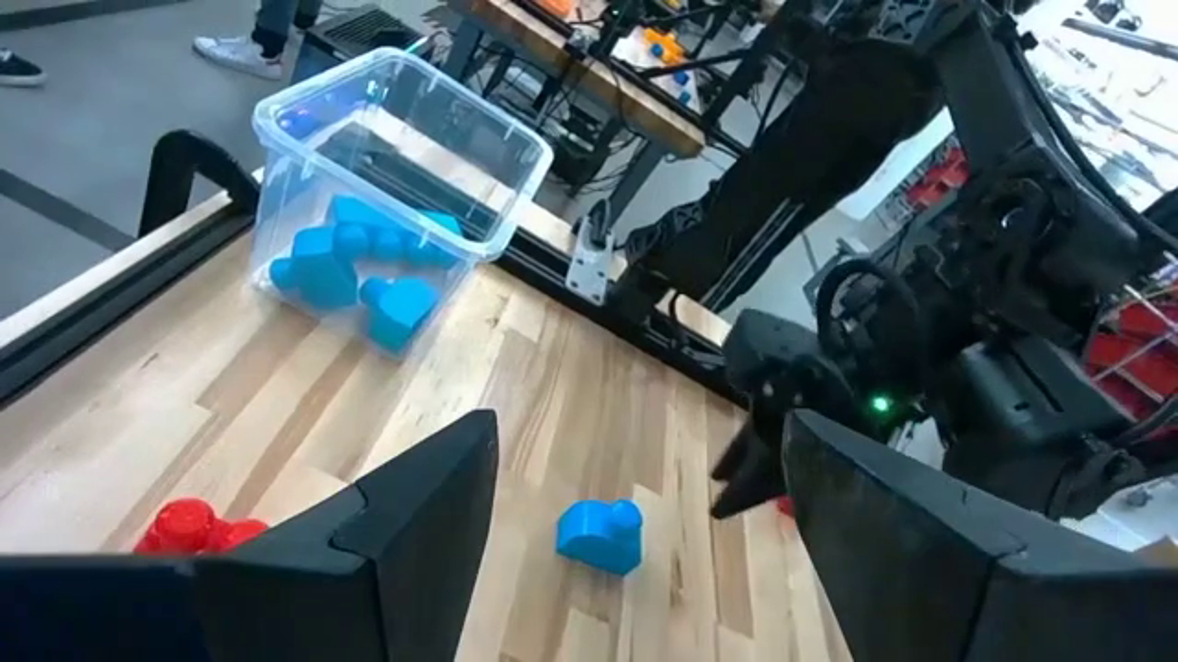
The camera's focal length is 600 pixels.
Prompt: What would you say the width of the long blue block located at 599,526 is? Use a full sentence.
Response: From the image, the width of the long blue block located at 599,526 is estimated at 6.4 centimeters.

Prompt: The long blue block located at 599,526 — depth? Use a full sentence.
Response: Relative to the camera, the long blue block located at 599,526 sits at a depth of 45.2 centimeters.

